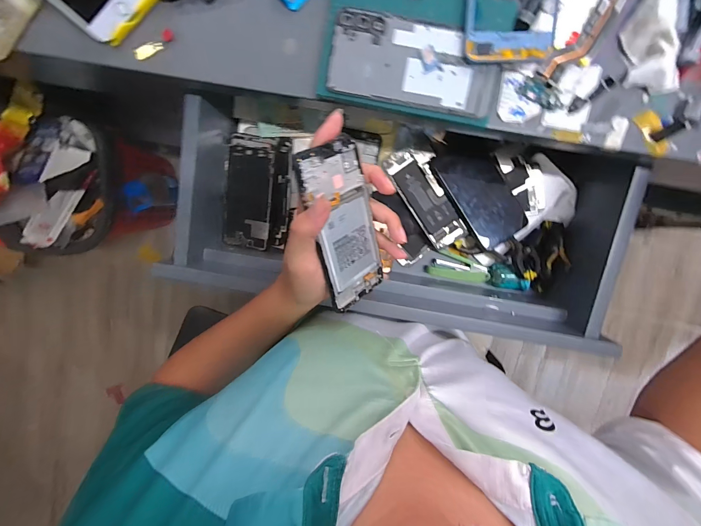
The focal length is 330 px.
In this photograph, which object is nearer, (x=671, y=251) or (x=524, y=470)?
(x=524, y=470)

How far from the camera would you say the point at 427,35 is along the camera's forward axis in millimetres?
297

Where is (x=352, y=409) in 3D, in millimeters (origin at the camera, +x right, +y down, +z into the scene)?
(1, 109, 244)

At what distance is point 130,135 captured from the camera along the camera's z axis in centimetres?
80.4

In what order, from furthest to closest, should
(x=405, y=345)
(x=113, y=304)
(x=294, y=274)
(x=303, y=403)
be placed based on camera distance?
(x=113, y=304)
(x=405, y=345)
(x=294, y=274)
(x=303, y=403)

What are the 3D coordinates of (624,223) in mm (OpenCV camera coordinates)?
(318, -45, 379)

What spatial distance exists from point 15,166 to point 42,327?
0.755 meters

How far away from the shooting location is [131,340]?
1.162 metres

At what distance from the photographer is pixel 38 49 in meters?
0.328

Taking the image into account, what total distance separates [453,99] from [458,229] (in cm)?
21.0

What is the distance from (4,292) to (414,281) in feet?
4.613

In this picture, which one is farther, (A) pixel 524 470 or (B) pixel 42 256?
(B) pixel 42 256

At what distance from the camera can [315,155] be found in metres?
0.272

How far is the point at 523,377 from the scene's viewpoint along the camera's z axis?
1084 millimetres

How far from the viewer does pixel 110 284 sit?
3.646 ft

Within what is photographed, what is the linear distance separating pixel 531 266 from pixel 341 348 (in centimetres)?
31.6

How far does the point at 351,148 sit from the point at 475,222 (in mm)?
246

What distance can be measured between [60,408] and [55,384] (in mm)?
93

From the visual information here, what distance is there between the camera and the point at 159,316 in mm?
1139

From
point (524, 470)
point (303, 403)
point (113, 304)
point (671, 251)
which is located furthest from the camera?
point (113, 304)

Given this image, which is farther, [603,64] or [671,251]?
[671,251]

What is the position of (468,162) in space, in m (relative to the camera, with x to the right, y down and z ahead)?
(0.165, -0.141, 0.456)

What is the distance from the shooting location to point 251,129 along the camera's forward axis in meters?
0.475
